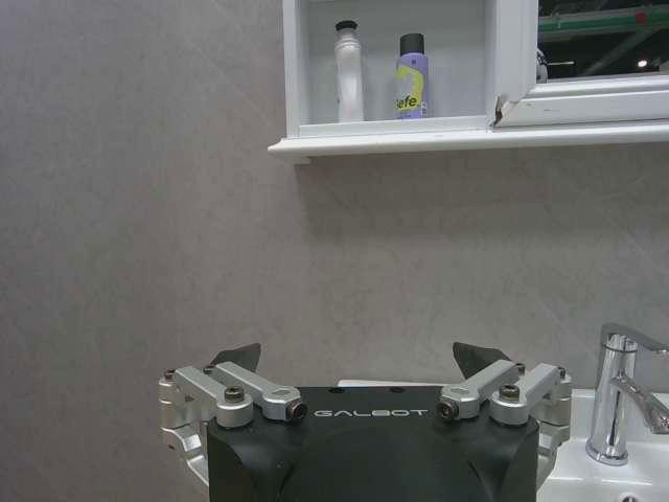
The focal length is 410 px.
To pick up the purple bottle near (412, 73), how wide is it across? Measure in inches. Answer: 1.6 in
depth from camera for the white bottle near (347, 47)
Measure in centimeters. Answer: 54.9 cm
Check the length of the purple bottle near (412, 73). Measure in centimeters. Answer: 11.0 cm
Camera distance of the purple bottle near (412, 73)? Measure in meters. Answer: 0.533 m
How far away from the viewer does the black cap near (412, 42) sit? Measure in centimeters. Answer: 53.3 cm
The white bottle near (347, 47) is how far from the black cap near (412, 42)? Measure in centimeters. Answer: 8.6 cm
